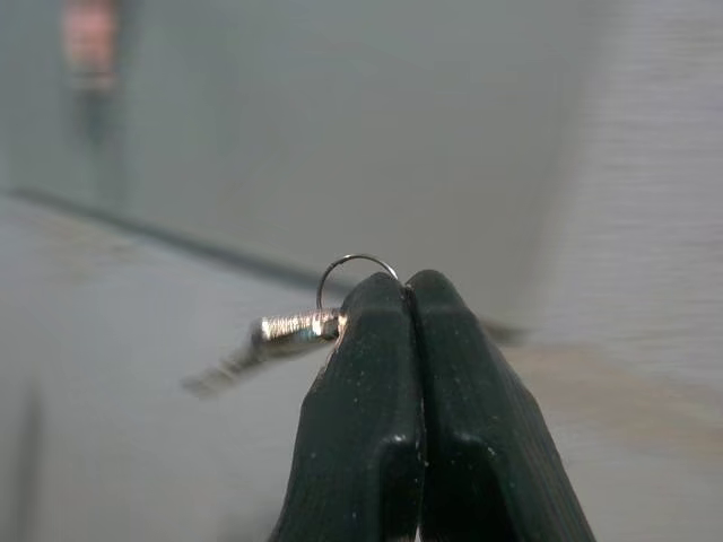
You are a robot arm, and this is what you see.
Q1. does the surface at <106, 239> exceed 0.1 metres in distance from the camera
A1. yes

Q2. does the surface at <635, 175> exceed 0.3 metres in distance from the camera
A2. no

Q3. does the surface at <687, 337> exceed 0.33 metres in distance from the camera
A3. no

Q4. does the surface at <365, 346> exceed 0.15 metres in distance from the camera
A4. no

Q5. does the surface at <708, 387> exceed 0.4 metres in distance from the camera
A5. no

Q6. does the surface at <707, 114> exceed 0.093 metres in distance from the camera
A6. yes

Q7. Distance of the surface at <320, 410> from the lens in m?
A7. 0.060 metres

Q8. How distant is the surface at <687, 337> from the surface at <635, 175> in m?
A8. 0.067 metres

